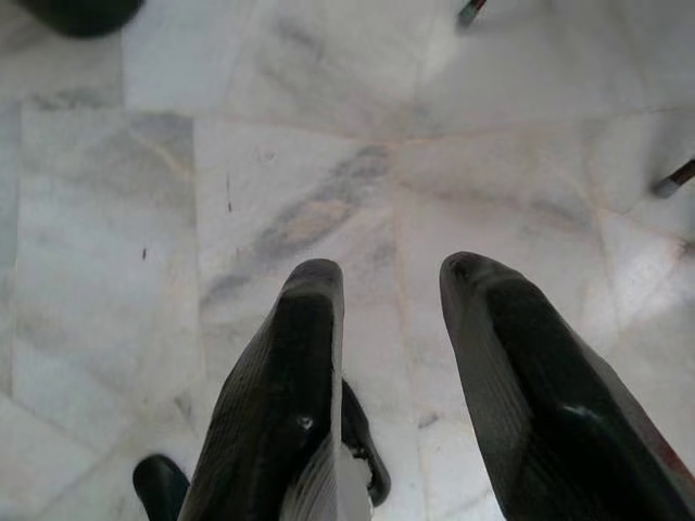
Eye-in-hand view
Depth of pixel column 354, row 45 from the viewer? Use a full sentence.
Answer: Pixel column 354, row 45 is at a depth of 75.6 cm.
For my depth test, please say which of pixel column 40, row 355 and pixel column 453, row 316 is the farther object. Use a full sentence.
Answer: Between pixel column 40, row 355 and pixel column 453, row 316, the object deeper in the scene is pixel column 40, row 355.
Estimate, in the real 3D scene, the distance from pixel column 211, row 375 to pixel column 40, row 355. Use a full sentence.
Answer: A straight line from pixel column 211, row 375 to pixel column 40, row 355 would be 29.1 cm long.
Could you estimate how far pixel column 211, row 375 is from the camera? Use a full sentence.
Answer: From the viewpoint of this photo, pixel column 211, row 375 is 69.2 cm away.
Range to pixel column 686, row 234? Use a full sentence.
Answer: The camera's distance to pixel column 686, row 234 comes out to 68.4 cm.
